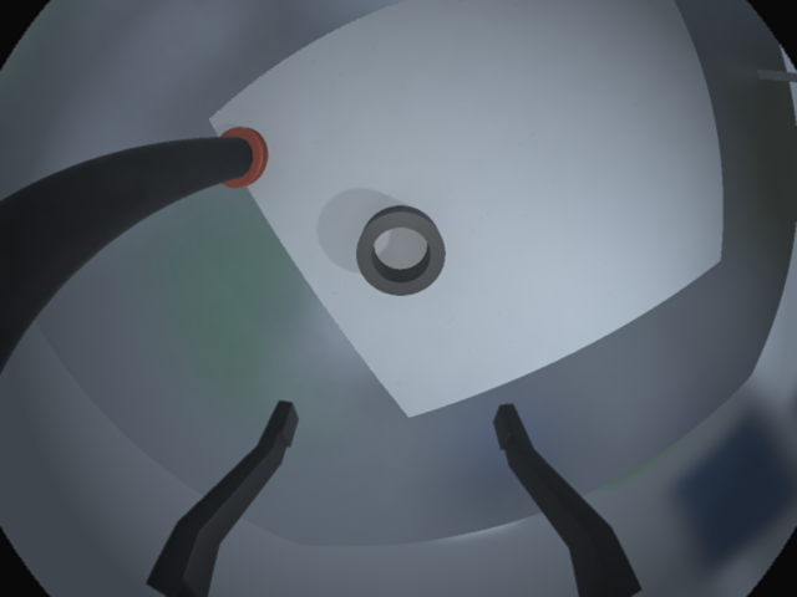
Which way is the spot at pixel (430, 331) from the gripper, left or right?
Hmm, right.
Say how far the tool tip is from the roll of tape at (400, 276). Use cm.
29.9cm from the fingertips.
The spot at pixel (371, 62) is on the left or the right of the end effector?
left
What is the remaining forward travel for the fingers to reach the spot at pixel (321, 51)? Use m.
The spot at pixel (321, 51): 0.320m.
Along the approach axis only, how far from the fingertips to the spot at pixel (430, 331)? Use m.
About 0.318m, forward only.
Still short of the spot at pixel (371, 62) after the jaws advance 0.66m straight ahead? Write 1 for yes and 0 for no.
0
